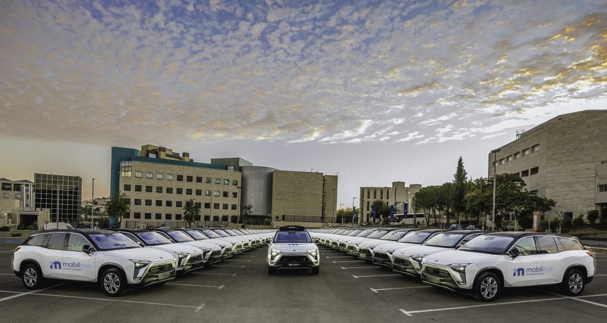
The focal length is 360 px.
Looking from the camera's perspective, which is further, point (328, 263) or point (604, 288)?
point (328, 263)

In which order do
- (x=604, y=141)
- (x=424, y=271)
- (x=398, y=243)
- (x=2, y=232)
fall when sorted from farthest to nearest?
1. (x=604, y=141)
2. (x=2, y=232)
3. (x=398, y=243)
4. (x=424, y=271)

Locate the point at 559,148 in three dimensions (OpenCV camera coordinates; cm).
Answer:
(4187, -209, 5969)

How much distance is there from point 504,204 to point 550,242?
1697 inches

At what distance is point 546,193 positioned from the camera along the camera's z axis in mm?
59938

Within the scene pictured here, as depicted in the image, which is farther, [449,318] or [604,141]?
[604,141]

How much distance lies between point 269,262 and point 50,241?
6.63 metres

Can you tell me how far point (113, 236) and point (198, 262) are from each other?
3288 mm

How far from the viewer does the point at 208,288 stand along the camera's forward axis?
10.5 metres

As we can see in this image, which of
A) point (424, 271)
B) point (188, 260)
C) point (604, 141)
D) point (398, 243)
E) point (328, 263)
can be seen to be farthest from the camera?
point (604, 141)

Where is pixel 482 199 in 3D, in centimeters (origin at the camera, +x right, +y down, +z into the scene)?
(2427, 509, 4934)

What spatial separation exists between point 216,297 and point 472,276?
622 centimetres

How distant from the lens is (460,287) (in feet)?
28.2

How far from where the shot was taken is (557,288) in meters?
10.1

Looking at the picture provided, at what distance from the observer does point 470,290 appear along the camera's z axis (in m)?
8.60

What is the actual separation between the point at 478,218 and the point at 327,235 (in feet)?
167

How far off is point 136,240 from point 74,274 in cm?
276

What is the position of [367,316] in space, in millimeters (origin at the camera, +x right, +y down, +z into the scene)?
(1306, 3165, 7473)

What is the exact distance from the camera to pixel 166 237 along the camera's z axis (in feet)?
47.6

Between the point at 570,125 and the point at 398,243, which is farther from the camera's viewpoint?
the point at 570,125

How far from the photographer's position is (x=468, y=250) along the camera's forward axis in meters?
9.82

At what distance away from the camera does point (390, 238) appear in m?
16.8

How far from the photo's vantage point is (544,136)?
2452 inches
